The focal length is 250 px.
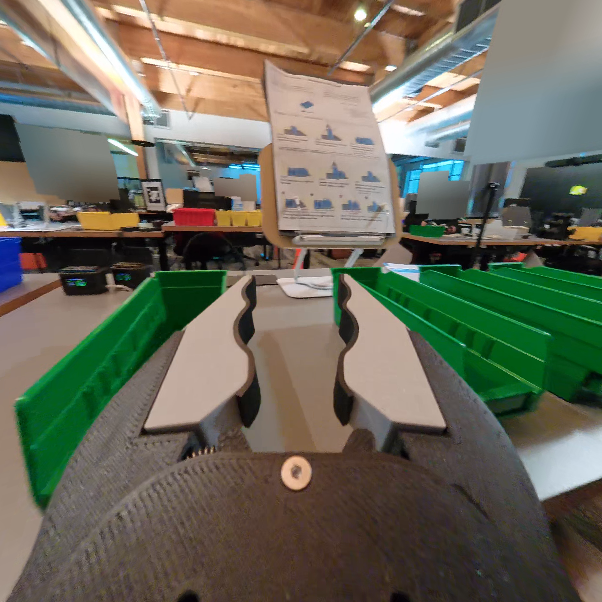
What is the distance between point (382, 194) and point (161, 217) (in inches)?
104.35

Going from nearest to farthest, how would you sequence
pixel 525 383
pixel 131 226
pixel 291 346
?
pixel 525 383
pixel 291 346
pixel 131 226

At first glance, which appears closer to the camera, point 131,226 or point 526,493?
point 526,493

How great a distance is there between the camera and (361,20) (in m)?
3.32

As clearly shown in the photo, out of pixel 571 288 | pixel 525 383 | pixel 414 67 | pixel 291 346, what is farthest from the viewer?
pixel 414 67

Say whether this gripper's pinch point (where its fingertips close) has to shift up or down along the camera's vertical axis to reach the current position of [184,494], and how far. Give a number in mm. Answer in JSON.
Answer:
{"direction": "down", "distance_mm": 50}

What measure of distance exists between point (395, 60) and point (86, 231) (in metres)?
5.11

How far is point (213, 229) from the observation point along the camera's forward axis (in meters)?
1.72

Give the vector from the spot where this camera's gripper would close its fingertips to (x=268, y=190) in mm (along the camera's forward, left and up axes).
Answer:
(384, 70, 220)

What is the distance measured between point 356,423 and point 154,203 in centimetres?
301.8

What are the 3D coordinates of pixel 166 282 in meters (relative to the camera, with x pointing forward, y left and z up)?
(0.381, 0.202, 0.029)

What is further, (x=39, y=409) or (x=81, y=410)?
(x=81, y=410)

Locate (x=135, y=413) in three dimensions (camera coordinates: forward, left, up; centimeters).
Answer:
(6.5, 4.2, -2.9)

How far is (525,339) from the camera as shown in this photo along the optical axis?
25.0 centimetres

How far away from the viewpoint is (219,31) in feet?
11.11

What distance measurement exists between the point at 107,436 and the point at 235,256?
13.166 feet

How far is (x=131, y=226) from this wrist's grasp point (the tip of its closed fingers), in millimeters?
2089

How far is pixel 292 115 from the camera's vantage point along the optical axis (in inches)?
22.96

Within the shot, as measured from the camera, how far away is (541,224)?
355.9 cm

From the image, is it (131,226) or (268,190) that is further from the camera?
(131,226)

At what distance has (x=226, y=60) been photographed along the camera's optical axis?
4.41 metres

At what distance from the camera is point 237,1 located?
3287 millimetres

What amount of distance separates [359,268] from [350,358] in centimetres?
40.3

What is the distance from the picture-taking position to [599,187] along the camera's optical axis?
4.40m

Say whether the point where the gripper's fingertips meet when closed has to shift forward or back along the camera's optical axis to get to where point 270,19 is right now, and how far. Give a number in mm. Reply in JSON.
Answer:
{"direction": "forward", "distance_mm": 3288}

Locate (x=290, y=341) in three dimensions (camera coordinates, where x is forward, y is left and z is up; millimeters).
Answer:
(406, 17, -65)

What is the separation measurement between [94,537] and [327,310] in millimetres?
497
